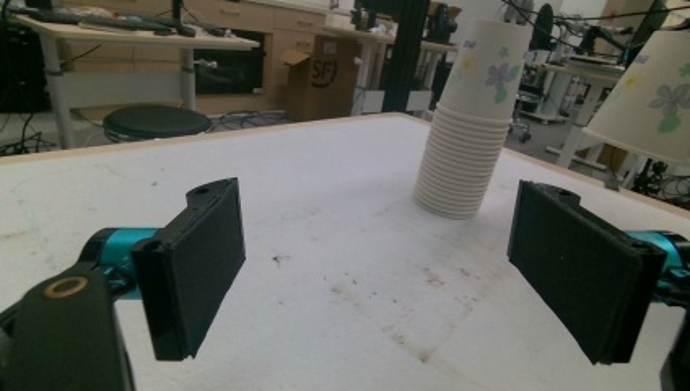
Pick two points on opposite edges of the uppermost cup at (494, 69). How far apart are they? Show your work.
True size ≈ 5.6 cm
Opposite edges: (456, 59), (519, 76)
Size in pixels = sqrt((519 - 456)^2 + (76 - 59)^2) = 65 px
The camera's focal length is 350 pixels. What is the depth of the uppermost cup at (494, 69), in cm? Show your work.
Depth = focal length * true size / size in pixels = 350 * 5.6 / 65 = 30.2 cm
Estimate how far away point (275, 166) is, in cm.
40.4
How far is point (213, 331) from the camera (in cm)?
19.2
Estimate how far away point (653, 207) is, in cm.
48.2
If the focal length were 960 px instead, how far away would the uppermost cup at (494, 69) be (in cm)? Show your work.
Depth = focal length * true size / size in pixels = 960 * 5.6 / 65 = 82.7 cm
